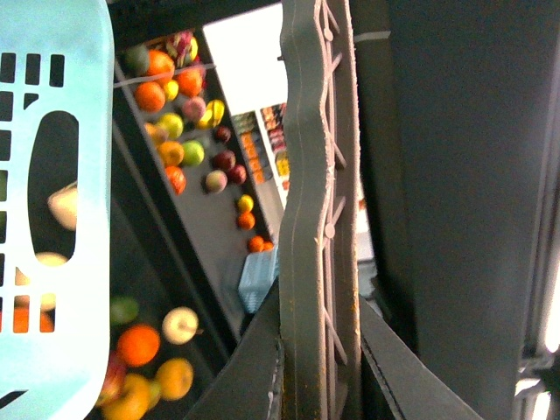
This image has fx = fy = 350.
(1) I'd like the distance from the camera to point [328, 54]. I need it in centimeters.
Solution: Seen from the camera, point [328, 54] lies at a depth of 8.0 cm.
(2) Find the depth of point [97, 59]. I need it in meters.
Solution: Point [97, 59] appears at a camera distance of 0.237 m.
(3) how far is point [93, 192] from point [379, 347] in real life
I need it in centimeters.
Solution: The segment joining point [379, 347] and point [93, 192] has a length of 22.6 cm.
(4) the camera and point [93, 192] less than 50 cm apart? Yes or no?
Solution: Yes.
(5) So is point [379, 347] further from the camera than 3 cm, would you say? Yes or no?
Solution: Yes.
